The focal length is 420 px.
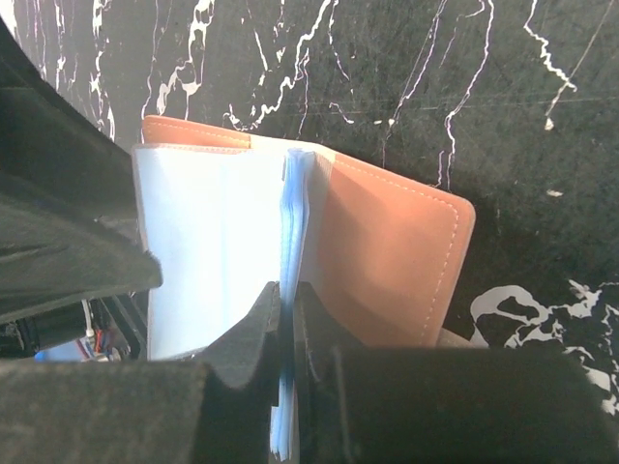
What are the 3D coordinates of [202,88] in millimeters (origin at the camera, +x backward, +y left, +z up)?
(-216, 55, 74)

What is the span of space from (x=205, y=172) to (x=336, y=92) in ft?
0.184

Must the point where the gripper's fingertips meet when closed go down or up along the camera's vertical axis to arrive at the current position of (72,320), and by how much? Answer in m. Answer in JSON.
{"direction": "down", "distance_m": 0.067}

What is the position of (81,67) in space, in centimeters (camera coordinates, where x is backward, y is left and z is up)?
(-33.3, 18.5, 13.4)

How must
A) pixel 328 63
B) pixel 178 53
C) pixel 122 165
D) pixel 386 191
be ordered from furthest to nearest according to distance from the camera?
pixel 178 53 > pixel 122 165 > pixel 328 63 > pixel 386 191

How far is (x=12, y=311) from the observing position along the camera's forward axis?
0.141m

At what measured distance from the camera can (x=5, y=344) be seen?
0.343 meters

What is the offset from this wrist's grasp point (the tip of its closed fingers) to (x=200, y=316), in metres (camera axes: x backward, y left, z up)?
(-0.014, 0.035, -0.013)

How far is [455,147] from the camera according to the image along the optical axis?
12.7 cm

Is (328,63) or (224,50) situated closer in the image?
(328,63)

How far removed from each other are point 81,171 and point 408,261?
144mm

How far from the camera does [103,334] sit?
0.421 meters

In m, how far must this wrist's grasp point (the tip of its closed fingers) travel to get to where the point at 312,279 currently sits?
0.011

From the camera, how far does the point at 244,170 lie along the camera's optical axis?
0.149 metres

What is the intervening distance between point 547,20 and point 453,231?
57mm

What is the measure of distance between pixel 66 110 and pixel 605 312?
20.1cm

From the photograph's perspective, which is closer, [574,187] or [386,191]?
[574,187]

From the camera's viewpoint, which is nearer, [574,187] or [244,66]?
[574,187]

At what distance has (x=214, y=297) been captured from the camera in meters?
0.161

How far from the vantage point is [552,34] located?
0.104 m

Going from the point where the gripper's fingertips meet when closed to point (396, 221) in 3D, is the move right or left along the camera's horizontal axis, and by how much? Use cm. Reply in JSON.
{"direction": "right", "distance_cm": 3.4}

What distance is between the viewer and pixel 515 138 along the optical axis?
0.115 m

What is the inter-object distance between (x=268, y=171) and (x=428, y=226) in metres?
0.059

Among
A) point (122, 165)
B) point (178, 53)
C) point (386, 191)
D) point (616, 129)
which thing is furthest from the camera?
point (178, 53)

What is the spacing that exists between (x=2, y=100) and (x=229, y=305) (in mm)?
121

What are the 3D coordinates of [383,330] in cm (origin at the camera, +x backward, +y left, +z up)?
(-14.0, -2.5, -3.3)

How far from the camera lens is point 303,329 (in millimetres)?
97
